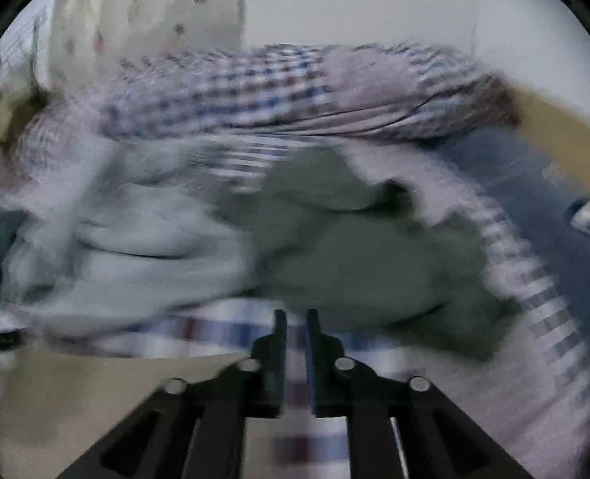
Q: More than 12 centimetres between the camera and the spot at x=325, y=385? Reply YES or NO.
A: NO.
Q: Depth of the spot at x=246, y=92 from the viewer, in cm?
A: ~50.1 centimetres.
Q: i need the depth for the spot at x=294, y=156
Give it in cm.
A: ~25.0 centimetres.
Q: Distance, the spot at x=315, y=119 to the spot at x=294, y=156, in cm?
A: ~35.9 centimetres.
